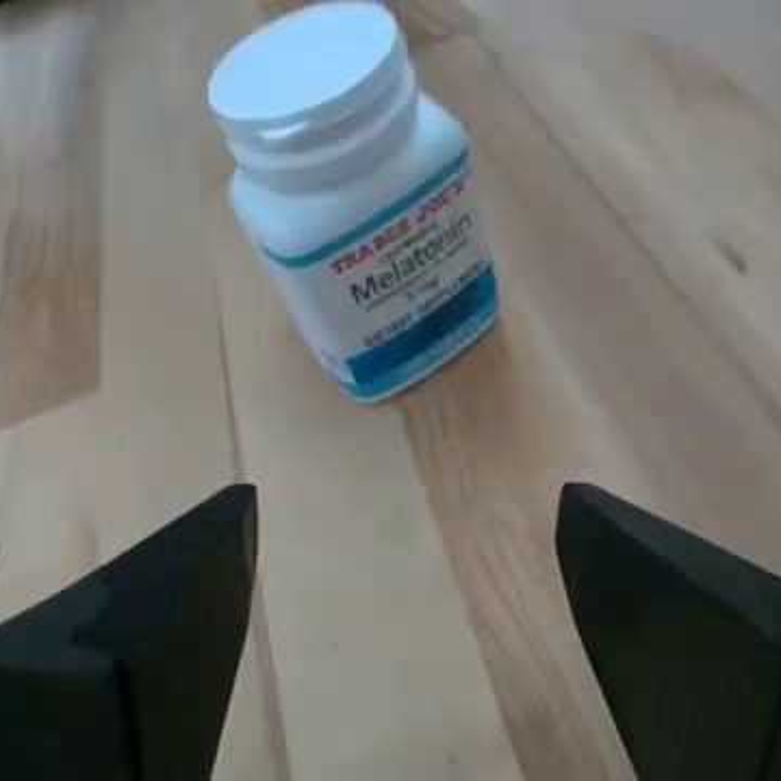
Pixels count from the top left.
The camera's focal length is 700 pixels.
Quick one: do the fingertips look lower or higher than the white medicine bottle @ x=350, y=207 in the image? Lower
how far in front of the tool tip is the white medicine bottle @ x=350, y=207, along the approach ~5.0 cm
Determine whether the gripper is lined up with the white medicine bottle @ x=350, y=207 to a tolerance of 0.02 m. No
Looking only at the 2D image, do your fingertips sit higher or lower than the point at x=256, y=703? Higher
